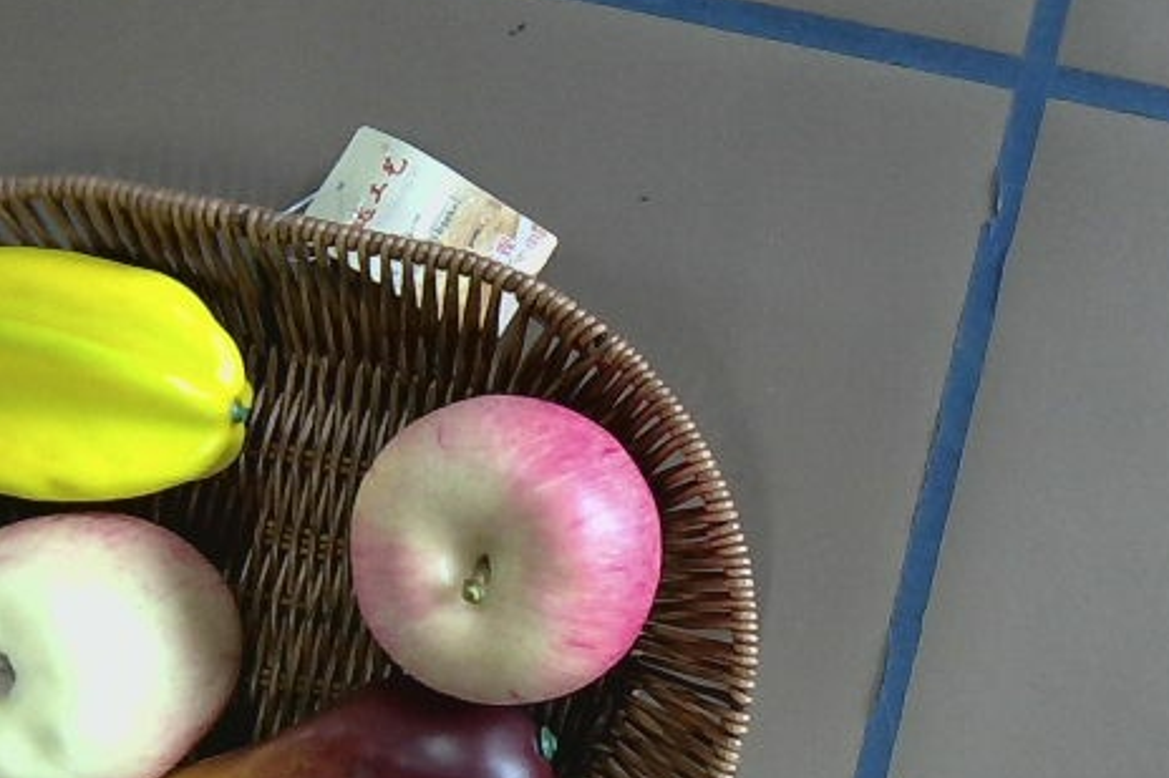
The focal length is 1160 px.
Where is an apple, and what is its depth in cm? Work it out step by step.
Location: (507, 524)
Edge pixels: (351, 550), (661, 550)
Span in the image = 661 - 351 = 310 px
True span ≈ 7.7 cm
Depth = focal length * true span / span in the image = 1160 * 7.7 / 310 = 28.8 cm
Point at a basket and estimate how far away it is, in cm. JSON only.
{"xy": [366, 331], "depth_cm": 34.3}
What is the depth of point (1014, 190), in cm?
35.6
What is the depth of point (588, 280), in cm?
36.2
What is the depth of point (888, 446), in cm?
36.2
